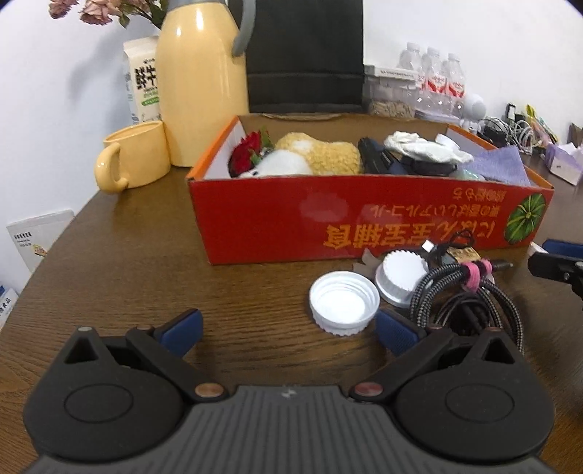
How far away from the viewer does the box at <291, 223> sit?
A. 7.1 in B. 13.8 in C. 3.6 in D. 1.9 in
A. 7.1 in
How far away from the viewer does the upturned white cap at <343, 306> sit?
A. 9.5 in B. 6.0 in
B. 6.0 in
How far away from the viewer does the plush toy at <314, 154> sit?
A. 10.2 in B. 17.5 in
A. 10.2 in
How far away from the viewer does pixel <204, 61> sit?
A. 11.4 in B. 18.8 in
A. 11.4 in
How far away from the viewer does the yellow jug at <201, 79> sit?
A. 12.0 in B. 6.0 in
A. 12.0 in
